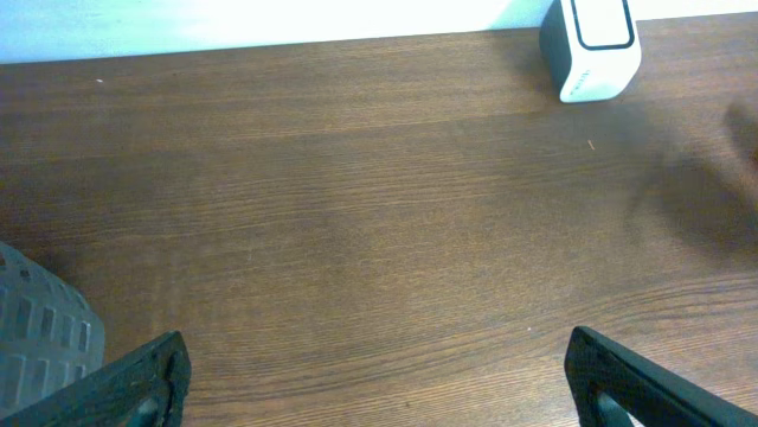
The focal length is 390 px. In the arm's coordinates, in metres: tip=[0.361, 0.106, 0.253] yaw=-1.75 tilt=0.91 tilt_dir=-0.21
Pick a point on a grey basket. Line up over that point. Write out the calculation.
Grey basket: pixel (51, 326)
Spot straight below the gripper: (363, 388)
Gap right in the picture ≈ -0.214 m
Gap up in the picture ≈ 0.031 m
Picture right, in the arm's axes = (cos(yaw), sin(yaw)) = (cos(-1.75), sin(-1.75)) = (-0.178, -0.984)
Picture up, in the arm's axes = (-sin(yaw), cos(yaw)) = (0.984, -0.178)
Move = gap right × picture right + gap up × picture up = -0.214 × (-0.178, -0.984) + 0.031 × (0.984, -0.178) = (0.069, 0.205) m
Target = tip + move = (0.361, 0.106) + (0.069, 0.205) = (0.430, 0.311) m
Length of the move = √(0.069² + 0.205²) = 0.216 m
Lined up already (within 0.02 m)? 0.216 ≥ 0.02, so no
